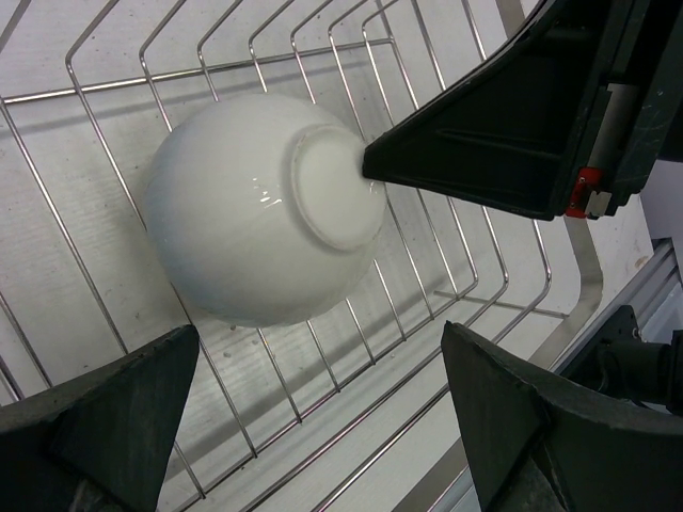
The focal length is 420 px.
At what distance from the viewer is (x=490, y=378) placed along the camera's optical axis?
105 mm

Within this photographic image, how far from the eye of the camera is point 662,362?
41.1 centimetres

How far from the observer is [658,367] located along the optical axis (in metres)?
0.41

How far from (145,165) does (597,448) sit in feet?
0.75

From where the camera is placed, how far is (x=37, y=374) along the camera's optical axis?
186 mm

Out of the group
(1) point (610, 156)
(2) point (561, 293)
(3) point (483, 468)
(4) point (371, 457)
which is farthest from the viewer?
(2) point (561, 293)

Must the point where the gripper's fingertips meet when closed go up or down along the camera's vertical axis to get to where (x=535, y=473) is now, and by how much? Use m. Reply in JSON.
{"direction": "down", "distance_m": 0.018}

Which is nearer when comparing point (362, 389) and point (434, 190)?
point (434, 190)

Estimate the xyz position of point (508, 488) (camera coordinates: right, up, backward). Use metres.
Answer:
(0.037, -0.053, -0.095)

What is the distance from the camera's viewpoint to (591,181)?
152mm

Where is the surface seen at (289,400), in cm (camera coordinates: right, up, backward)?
(-3.3, -7.9, -23.3)

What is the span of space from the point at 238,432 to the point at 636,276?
0.57 metres

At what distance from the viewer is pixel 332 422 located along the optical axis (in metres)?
0.27

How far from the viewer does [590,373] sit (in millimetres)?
445

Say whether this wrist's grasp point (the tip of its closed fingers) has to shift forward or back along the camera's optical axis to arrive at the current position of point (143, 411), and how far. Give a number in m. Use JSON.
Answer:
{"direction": "back", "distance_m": 0.043}

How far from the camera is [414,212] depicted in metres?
0.33

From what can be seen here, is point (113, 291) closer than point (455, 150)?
No

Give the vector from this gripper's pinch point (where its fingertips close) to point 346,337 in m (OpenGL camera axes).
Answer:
(0.007, -0.029, -0.135)

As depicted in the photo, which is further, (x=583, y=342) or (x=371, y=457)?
(x=583, y=342)

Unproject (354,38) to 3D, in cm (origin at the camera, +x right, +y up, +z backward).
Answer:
(0.5, 16.6, -31.0)

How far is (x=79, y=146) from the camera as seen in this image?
0.20 m

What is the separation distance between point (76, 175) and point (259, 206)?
11.2 centimetres

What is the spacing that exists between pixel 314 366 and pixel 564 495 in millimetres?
206

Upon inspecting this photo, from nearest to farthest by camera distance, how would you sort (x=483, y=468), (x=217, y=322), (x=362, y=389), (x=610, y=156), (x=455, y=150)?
(x=483, y=468), (x=610, y=156), (x=455, y=150), (x=217, y=322), (x=362, y=389)

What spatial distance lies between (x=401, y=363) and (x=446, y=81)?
0.25m

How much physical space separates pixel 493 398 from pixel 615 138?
0.342 feet

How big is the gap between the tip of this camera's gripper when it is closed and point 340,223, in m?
0.05
